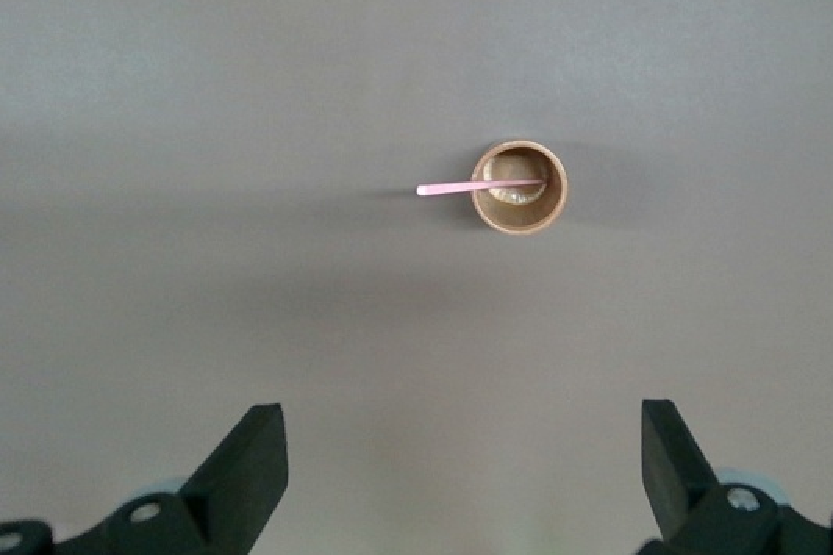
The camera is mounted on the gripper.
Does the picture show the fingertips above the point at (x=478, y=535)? Yes.
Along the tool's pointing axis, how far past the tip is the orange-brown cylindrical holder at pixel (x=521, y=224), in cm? That'd be 41.9 cm.
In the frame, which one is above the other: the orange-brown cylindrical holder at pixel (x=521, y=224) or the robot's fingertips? The orange-brown cylindrical holder at pixel (x=521, y=224) appears above the robot's fingertips in the frame.
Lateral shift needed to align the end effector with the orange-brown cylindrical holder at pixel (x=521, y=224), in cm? That's 3.1 cm right.
